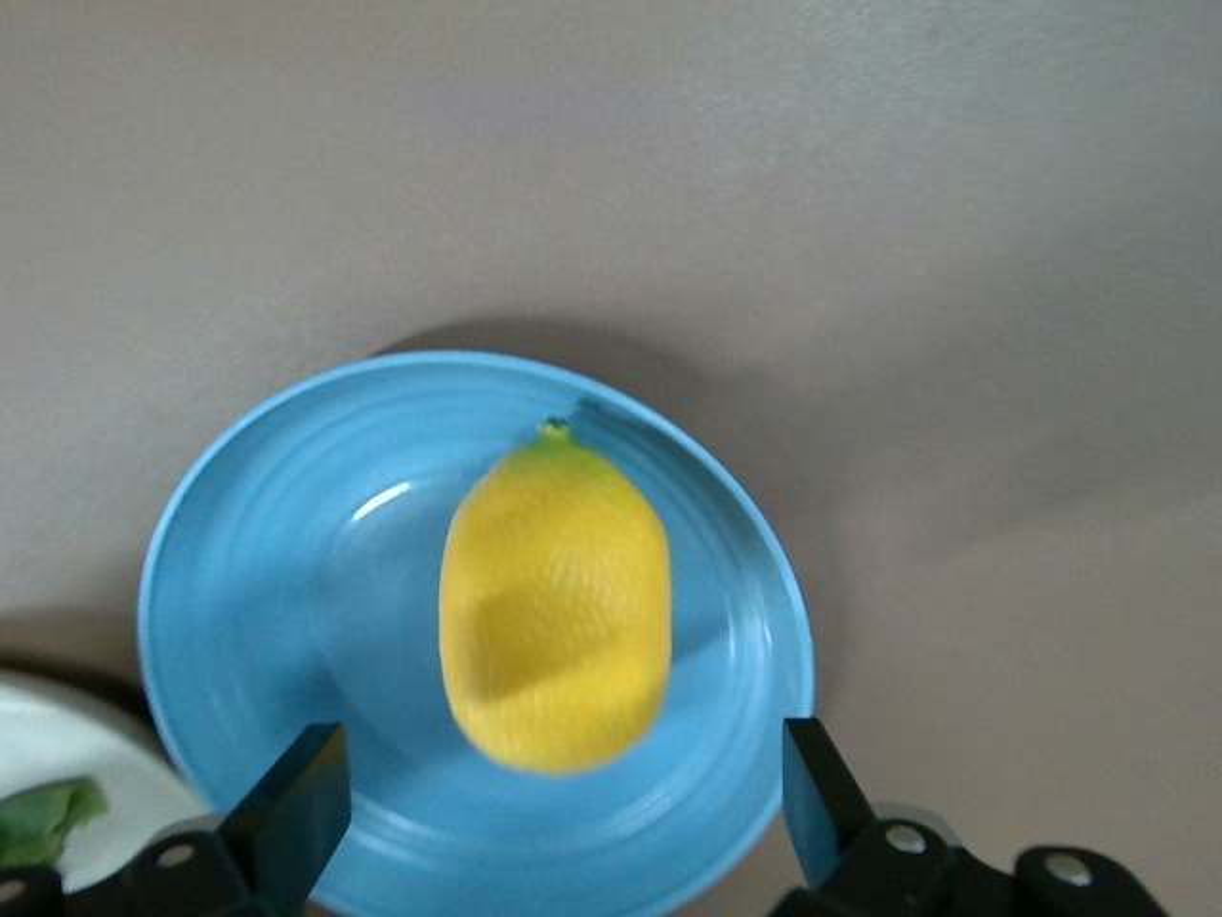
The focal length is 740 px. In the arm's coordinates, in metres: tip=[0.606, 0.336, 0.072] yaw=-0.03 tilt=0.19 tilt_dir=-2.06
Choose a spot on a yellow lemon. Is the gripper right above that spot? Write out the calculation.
Yellow lemon: pixel (558, 604)
Going straight down, the gripper lands at: (574, 695)
Offset right in the image ≈ -0.004 m
Offset up in the image ≈ 0.021 m
Image right, in the arm's axes = (cos(yaw), sin(yaw)) = (cos(-0.03), sin(-0.03)) = (1.000, -0.030)
Image up, in the arm's axes = (-sin(yaw), cos(yaw)) = (0.030, 1.000)
Move = offset right * image right + offset up * image up = -0.004 * (1.000, -0.030) + 0.021 * (0.030, 1.000) = (-0.003, 0.021) m
Goal = tip + move = (0.606, 0.336) + (-0.003, 0.021) = (0.603, 0.357) m
Length of the move = sqrt((-0.003)^2 + 0.021^2) = 0.021 m
Lined up (within 0.02 m)? 0.021 >= 0.02, so no
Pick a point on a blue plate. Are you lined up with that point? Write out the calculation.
Blue plate: pixel (247, 554)
Going straight down, the gripper lands at: (574, 695)
Offset right in the image ≈ -0.107 m
Offset up in the image ≈ 0.013 m
Image right, in the arm's axes = (cos(yaw), sin(yaw)) = (cos(-0.03), sin(-0.03)) = (1.000, -0.030)
Image up, in the arm's axes = (-sin(yaw), cos(yaw)) = (0.030, 1.000)
Move = offset right * image right + offset up * image up = -0.107 * (1.000, -0.030) + 0.013 * (0.030, 1.000) = (-0.107, 0.016) m
Goal = tip + move = (0.606, 0.336) + (-0.107, 0.016) = (0.499, 0.352) m
Length of the move = sqrt((-0.107)^2 + 0.016^2) = 0.108 m
Lined up (within 0.02 m)? 0.108 >= 0.02, so no
